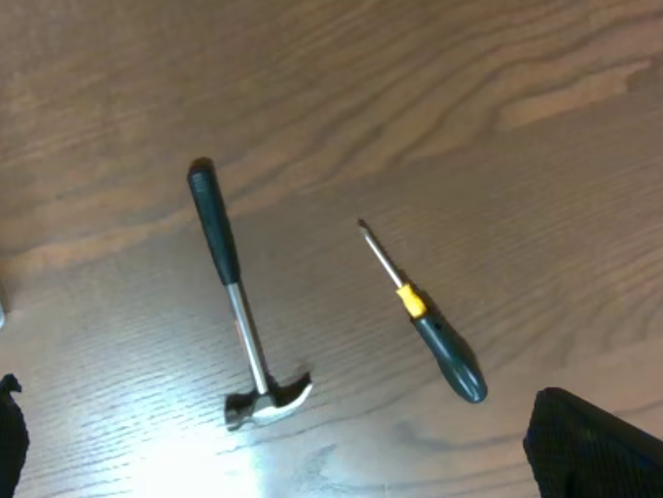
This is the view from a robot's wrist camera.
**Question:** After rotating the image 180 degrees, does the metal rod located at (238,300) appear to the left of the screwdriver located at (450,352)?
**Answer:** no

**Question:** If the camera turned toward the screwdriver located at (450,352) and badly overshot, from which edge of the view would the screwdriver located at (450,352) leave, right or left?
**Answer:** left

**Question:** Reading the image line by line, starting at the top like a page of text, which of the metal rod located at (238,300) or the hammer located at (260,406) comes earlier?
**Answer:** the metal rod

